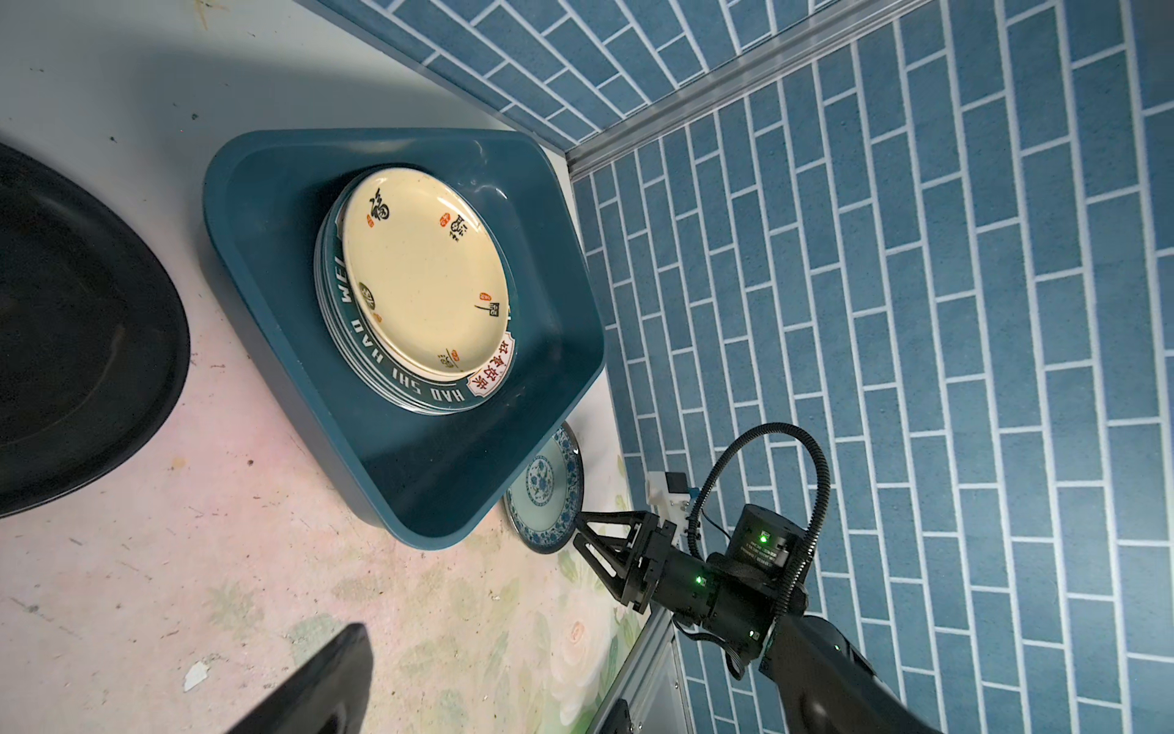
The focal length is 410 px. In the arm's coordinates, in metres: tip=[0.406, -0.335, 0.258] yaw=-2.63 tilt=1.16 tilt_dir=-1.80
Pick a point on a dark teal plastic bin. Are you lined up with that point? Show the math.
Dark teal plastic bin: at (422, 472)
Going straight down, the gripper lands at: (181, 581)
Offset right in the image: about 0.140 m
Offset up in the image: about 0.066 m
Image right, in the arm's axes = (cos(yaw), sin(yaw)) = (cos(-2.63), sin(-2.63)) = (-0.872, -0.490)
Image up, in the arm's axes = (-sin(yaw), cos(yaw)) = (0.490, -0.872)
Move = offset right * image right + offset up * image up = 0.140 * (-0.872, -0.490) + 0.066 * (0.490, -0.872) = (-0.090, -0.126) m
Goal = tip + move = (0.406, -0.335) + (-0.090, -0.126) = (0.316, -0.461) m
Distance to move = sqrt((-0.090)^2 + (-0.126)^2) = 0.155 m
Lined up (within 0.02 m)? 0.155 >= 0.02, so no
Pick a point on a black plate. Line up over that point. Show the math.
Black plate: at (95, 345)
Going straight down, the gripper lands at: (181, 581)
Offset right in the image: about -0.055 m
Offset up in the image: about 0.103 m
Image right, in the arm's axes = (cos(yaw), sin(yaw)) = (cos(-2.63), sin(-2.63)) = (-0.872, -0.490)
Image up, in the arm's axes = (-sin(yaw), cos(yaw)) = (0.490, -0.872)
Move = offset right * image right + offset up * image up = -0.055 * (-0.872, -0.490) + 0.103 * (0.490, -0.872) = (0.098, -0.063) m
Goal = tip + move = (0.406, -0.335) + (0.098, -0.063) = (0.504, -0.398) m
Distance to move = sqrt(0.098^2 + (-0.063)^2) = 0.117 m
Already lined up (within 0.02 m)? 0.117 >= 0.02, so no
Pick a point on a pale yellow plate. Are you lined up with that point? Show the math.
Pale yellow plate: at (425, 271)
Going straight down, the gripper lands at: (181, 581)
Offset right in the image: about 0.099 m
Offset up in the image: about 0.211 m
Image right, in the arm's axes = (cos(yaw), sin(yaw)) = (cos(-2.63), sin(-2.63)) = (-0.872, -0.490)
Image up, in the arm's axes = (-sin(yaw), cos(yaw)) = (0.490, -0.872)
Move = offset right * image right + offset up * image up = 0.099 * (-0.872, -0.490) + 0.211 * (0.490, -0.872) = (0.017, -0.233) m
Goal = tip + move = (0.406, -0.335) + (0.017, -0.233) = (0.423, -0.568) m
Distance to move = sqrt(0.017^2 + (-0.233)^2) = 0.234 m
Lined up (within 0.02 m)? 0.234 >= 0.02, so no
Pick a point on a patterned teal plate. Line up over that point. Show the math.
Patterned teal plate: at (544, 495)
Going straight down, the gripper lands at: (181, 581)
Offset right in the image: about 0.312 m
Offset up in the image: about 0.057 m
Image right, in the arm's axes = (cos(yaw), sin(yaw)) = (cos(-2.63), sin(-2.63)) = (-0.872, -0.490)
Image up, in the arm's axes = (-sin(yaw), cos(yaw)) = (0.490, -0.872)
Move = offset right * image right + offset up * image up = 0.312 * (-0.872, -0.490) + 0.057 * (0.490, -0.872) = (-0.244, -0.203) m
Goal = tip + move = (0.406, -0.335) + (-0.244, -0.203) = (0.162, -0.538) m
Distance to move = sqrt((-0.244)^2 + (-0.203)^2) = 0.317 m
Already lined up (within 0.02 m)? 0.317 >= 0.02, so no
